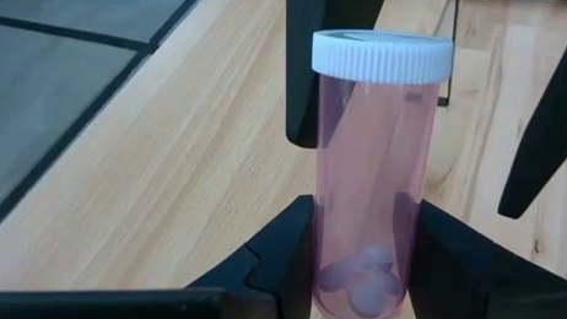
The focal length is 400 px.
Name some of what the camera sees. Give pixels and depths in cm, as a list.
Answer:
- pink bottle (372,178): 7.7 cm

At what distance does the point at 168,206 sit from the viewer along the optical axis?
0.730ft

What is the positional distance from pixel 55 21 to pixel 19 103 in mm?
669

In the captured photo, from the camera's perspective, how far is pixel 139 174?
0.789 ft

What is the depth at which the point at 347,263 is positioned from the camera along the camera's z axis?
8.5 centimetres

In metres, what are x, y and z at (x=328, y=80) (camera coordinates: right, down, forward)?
(0.008, -0.015, 0.074)

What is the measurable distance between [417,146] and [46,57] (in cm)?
258.5

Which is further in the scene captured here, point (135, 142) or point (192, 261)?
point (135, 142)

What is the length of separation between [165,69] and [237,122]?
85 millimetres

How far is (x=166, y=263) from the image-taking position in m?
0.20

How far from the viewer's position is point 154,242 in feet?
0.69

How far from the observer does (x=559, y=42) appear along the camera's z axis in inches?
15.78

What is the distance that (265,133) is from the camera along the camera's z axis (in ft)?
0.77

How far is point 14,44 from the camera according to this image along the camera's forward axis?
7.829 ft

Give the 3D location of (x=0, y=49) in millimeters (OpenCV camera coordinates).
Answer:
(-1617, -634, 2383)

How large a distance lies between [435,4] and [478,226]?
181 millimetres

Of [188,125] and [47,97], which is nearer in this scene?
[188,125]

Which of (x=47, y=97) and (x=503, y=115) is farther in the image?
(x=47, y=97)
